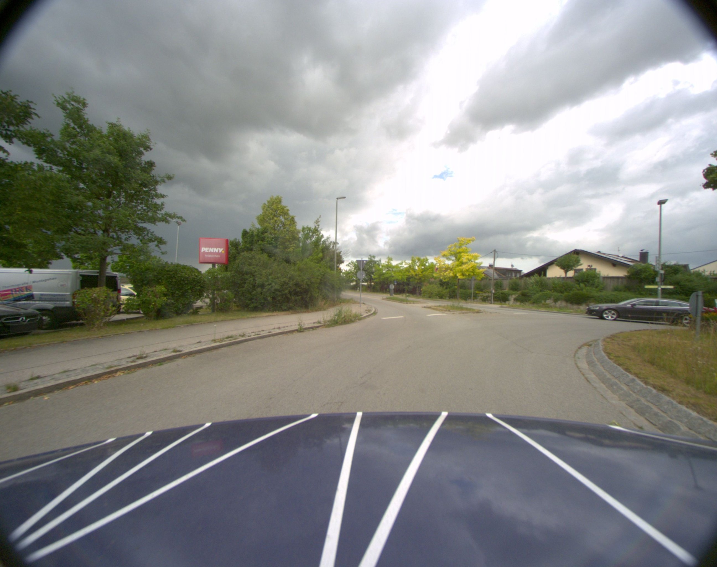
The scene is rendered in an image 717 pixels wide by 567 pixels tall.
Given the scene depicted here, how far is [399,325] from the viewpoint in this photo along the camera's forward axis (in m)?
11.5

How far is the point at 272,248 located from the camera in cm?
1797

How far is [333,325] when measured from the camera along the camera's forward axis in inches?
396

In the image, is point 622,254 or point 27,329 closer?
point 27,329

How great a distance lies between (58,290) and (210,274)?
5224 mm

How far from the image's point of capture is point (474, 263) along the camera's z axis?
2762 cm

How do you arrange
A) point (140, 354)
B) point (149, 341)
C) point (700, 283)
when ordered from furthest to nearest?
point (700, 283) → point (149, 341) → point (140, 354)

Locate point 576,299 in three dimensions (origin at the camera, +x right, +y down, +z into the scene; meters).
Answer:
(19.28, 1.22, 22.42)

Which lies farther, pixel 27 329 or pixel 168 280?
pixel 168 280

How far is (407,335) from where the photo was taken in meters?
9.00

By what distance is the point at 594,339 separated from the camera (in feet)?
29.1

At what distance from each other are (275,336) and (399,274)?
38572 millimetres

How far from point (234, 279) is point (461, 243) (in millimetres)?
24357

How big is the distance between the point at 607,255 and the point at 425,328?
161ft

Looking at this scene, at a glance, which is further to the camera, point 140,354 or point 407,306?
point 407,306

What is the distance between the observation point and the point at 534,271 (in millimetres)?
43787

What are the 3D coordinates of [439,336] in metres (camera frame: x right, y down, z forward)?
(2.83, 1.79, 8.95)

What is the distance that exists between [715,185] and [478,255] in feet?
65.8

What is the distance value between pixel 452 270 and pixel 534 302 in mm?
8572

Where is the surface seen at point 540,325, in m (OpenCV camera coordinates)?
(8.75, 1.91, 12.20)

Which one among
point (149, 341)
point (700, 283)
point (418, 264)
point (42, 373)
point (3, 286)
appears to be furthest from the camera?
point (418, 264)

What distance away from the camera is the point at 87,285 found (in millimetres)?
10629

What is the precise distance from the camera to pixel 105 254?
7580mm
